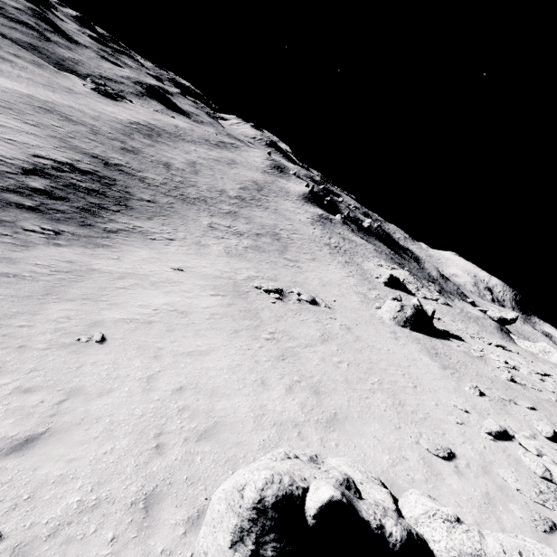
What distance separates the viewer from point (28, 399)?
7.89 metres

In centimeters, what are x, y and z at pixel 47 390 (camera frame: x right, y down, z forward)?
(-665, 321, 834)

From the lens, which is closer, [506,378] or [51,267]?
[51,267]

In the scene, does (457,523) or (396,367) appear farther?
(396,367)

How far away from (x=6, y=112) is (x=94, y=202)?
20371 mm

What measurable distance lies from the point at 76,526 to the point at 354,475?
6.18 m

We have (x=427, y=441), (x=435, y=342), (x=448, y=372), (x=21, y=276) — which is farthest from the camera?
(x=435, y=342)

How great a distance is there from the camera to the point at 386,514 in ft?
17.6

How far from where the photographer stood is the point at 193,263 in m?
24.9

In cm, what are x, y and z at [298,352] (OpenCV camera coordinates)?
(106, 381, 1497)

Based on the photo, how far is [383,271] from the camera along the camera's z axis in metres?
54.7

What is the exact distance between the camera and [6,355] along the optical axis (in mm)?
9043

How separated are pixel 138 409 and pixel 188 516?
348 centimetres

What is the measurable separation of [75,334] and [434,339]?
2562 centimetres

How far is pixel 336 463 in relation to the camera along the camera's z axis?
26.5ft

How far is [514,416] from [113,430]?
17.5 m

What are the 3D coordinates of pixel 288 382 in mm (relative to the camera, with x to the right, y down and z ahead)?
(436, 4313, 11967)

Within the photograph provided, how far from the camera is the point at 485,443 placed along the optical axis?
11447mm

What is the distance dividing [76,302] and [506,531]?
17195mm

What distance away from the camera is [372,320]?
25.1 meters

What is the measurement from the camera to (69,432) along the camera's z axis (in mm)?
7312

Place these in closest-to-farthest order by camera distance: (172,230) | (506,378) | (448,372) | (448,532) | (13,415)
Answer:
(448,532) → (13,415) → (448,372) → (506,378) → (172,230)

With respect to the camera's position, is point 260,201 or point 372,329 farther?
point 260,201
